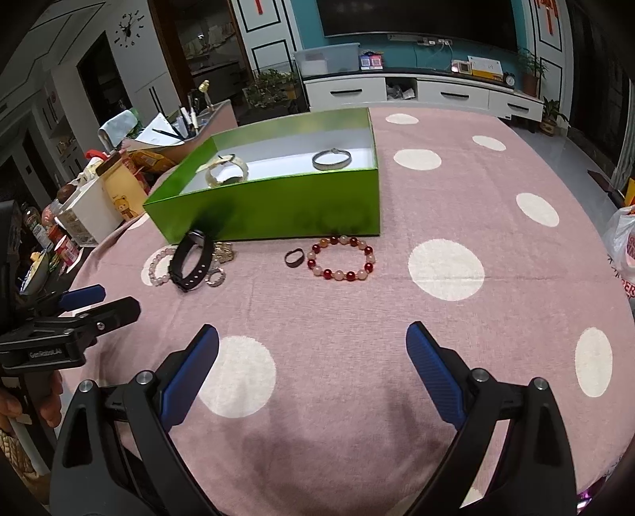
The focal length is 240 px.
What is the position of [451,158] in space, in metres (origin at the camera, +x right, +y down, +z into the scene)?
(0.211, -0.152, 0.311)

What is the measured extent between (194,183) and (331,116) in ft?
0.782

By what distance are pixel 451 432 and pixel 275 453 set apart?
0.118 meters

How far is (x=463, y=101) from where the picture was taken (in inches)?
51.51

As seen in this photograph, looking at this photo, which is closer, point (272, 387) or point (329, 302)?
point (272, 387)

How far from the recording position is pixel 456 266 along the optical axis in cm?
19.3

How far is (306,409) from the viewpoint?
5.67 inches

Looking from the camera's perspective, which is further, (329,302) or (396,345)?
(329,302)

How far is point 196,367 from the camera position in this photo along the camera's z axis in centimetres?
8.3

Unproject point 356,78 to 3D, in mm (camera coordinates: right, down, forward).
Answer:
(306, -1293, 1399)

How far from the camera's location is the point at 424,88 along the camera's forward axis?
4.394ft

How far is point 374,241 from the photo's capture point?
231 mm

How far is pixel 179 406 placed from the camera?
65 millimetres

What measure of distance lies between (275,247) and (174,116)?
1.931ft

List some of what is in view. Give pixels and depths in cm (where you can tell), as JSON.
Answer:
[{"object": "bear-printed bottle", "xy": [121, 187], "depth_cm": 34.5}, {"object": "cream watch", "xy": [226, 171], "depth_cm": 41.1}, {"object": "pale pink bead bracelet", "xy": [159, 266]}, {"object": "plastic bag", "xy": [623, 242]}, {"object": "black watch", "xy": [193, 260]}, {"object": "red bead bracelet", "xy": [340, 258]}]

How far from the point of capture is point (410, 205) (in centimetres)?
25.6

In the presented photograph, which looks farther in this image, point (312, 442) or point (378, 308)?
point (378, 308)

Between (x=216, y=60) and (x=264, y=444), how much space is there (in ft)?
14.974
